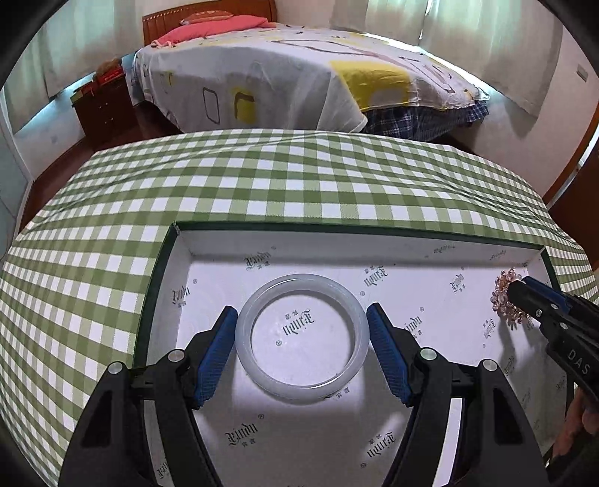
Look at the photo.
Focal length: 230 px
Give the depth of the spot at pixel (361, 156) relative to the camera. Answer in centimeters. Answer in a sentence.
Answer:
The spot at pixel (361, 156) sits 24.1 cm from the camera.
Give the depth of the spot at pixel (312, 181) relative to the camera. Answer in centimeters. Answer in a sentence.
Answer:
The spot at pixel (312, 181) sits 19.7 cm from the camera.
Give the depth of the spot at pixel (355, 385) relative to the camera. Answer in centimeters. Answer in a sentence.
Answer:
The spot at pixel (355, 385) sits 11.0 cm from the camera.
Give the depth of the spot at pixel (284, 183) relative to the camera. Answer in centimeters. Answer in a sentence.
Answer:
The spot at pixel (284, 183) sits 19.3 cm from the camera.
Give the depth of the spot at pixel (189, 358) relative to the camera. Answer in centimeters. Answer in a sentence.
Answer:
The spot at pixel (189, 358) sits 7.1 cm from the camera.
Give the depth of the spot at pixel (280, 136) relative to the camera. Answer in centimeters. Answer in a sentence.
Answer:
The spot at pixel (280, 136) sits 27.2 cm from the camera.
